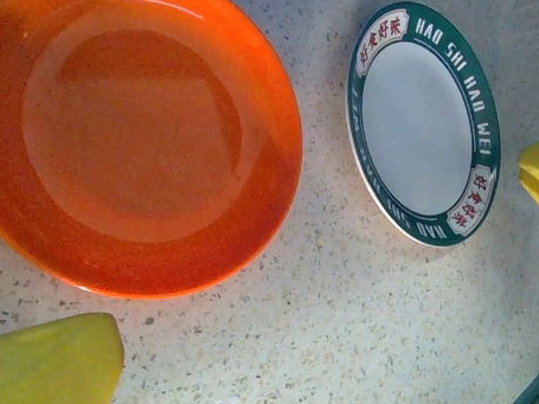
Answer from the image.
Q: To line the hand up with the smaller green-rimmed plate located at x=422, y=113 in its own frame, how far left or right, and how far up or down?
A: Right by 5.8 centimeters and down by 4.8 centimeters
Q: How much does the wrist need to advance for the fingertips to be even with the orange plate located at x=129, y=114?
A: 12.9 centimeters
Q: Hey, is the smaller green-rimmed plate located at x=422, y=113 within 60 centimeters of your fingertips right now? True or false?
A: True
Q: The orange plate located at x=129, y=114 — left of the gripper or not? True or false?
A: True
